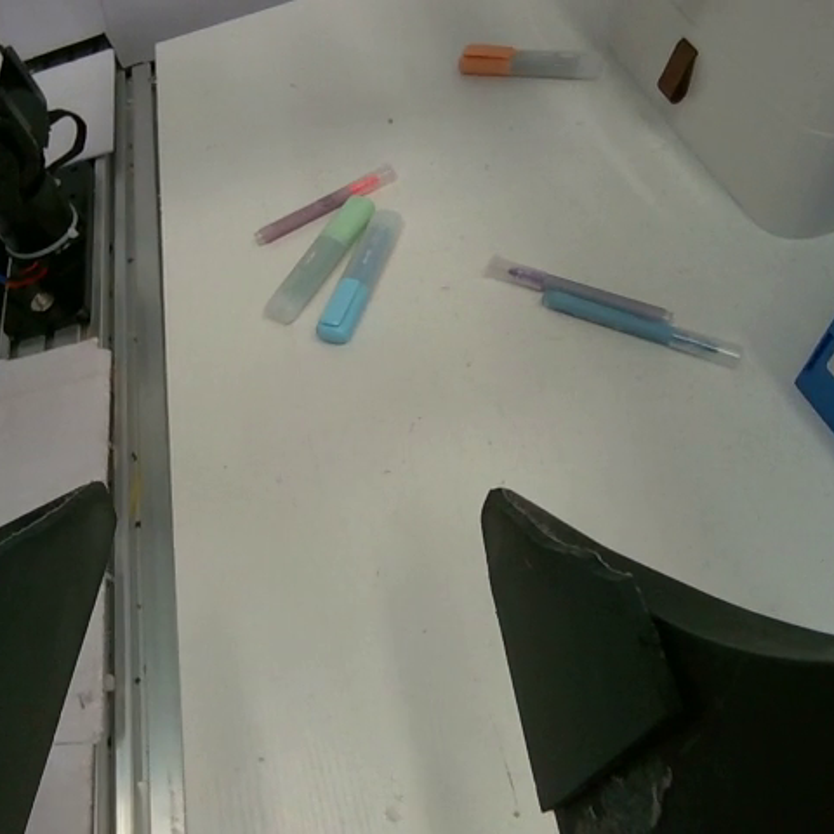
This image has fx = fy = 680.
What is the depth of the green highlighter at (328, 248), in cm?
52.1
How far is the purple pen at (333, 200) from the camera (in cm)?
53.5
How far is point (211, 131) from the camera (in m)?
0.624
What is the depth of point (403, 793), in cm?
31.4
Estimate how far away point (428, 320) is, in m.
0.456
